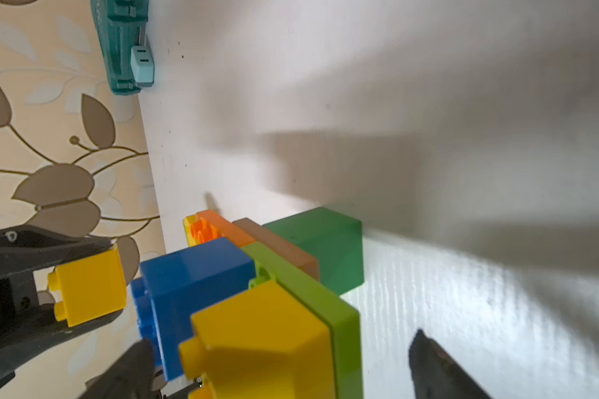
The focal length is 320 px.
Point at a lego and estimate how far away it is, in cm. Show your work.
Position in the image: (258, 352)
Opposite edges: (203, 384), (332, 359)
Span in pixels = √((332 - 203)² + (384 - 359)²) = 131 px
Actual span ≈ 3.3 cm
Depth = focal length · actual span / span in pixels = 320 · 3.3 / 131 = 8.1 cm
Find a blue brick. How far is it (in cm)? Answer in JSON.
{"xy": [201, 274], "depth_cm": 11.2}
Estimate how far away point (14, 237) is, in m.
0.201
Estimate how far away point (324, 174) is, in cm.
16.4
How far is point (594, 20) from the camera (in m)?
0.074
